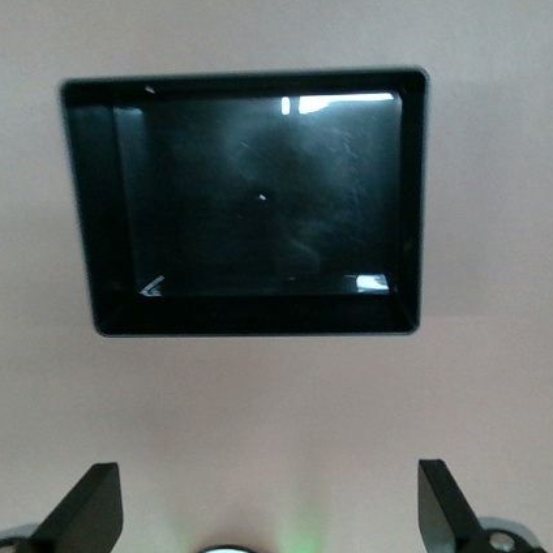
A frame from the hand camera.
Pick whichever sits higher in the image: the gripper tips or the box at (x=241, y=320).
the box at (x=241, y=320)
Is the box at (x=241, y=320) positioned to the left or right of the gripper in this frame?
left
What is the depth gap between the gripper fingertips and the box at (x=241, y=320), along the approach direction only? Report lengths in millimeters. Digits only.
376
